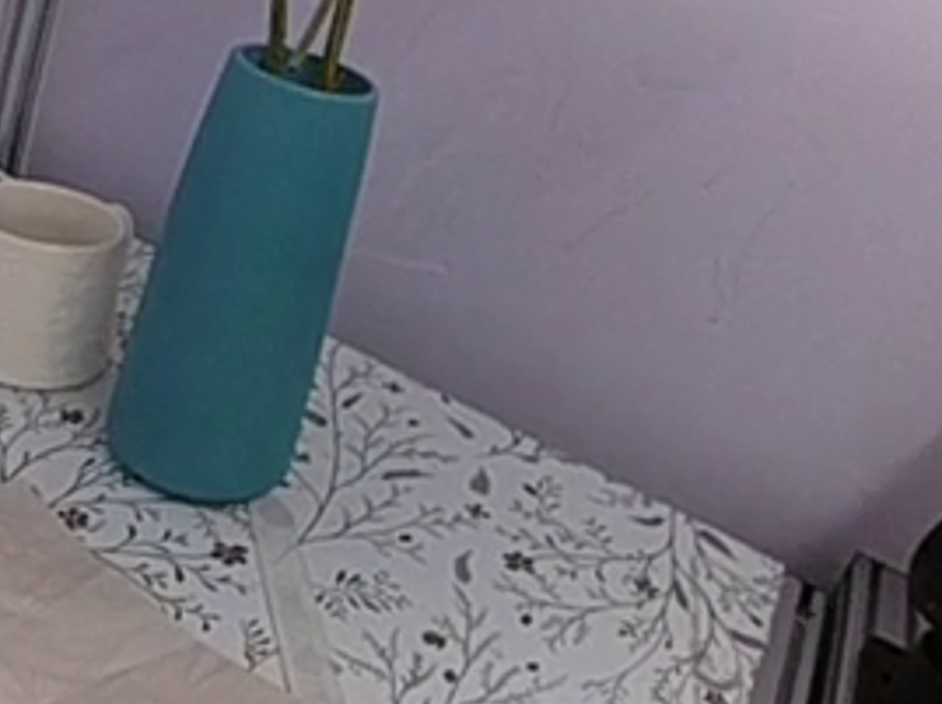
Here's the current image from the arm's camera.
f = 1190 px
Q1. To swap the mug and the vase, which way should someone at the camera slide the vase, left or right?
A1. left

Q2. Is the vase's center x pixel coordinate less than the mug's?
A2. no

